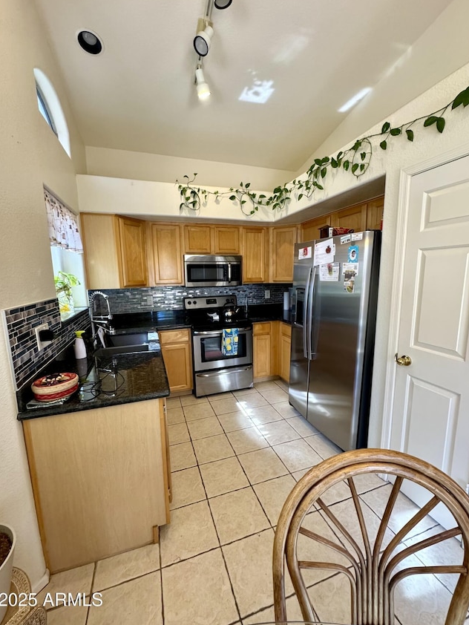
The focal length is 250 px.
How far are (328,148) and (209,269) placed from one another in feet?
6.40

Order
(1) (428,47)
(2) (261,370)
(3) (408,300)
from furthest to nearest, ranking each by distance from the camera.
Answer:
(2) (261,370)
(1) (428,47)
(3) (408,300)

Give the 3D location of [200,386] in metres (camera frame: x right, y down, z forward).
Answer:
(-0.40, 0.87, 3.01)

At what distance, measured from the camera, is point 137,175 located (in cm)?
294

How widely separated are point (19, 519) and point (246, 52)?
3.19 metres

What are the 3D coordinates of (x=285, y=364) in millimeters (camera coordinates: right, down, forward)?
(647, 659, 3247)

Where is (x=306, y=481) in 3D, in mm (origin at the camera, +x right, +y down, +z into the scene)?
(174, 408, 615)

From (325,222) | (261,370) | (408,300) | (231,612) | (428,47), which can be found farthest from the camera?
(261,370)

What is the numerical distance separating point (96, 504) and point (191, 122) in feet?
10.4

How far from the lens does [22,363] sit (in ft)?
3.87

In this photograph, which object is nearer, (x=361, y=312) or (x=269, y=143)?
(x=361, y=312)

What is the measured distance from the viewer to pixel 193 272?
3078mm

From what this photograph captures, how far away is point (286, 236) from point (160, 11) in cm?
227

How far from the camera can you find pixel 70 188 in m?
2.17

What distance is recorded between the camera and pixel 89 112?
2317 millimetres

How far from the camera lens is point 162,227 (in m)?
2.97

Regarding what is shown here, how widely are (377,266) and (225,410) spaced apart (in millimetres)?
2019

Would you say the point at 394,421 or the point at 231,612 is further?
the point at 394,421

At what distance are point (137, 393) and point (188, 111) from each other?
2607 millimetres

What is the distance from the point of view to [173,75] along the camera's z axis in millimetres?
2062

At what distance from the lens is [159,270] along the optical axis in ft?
9.90

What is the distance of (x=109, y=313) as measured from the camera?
2897 mm
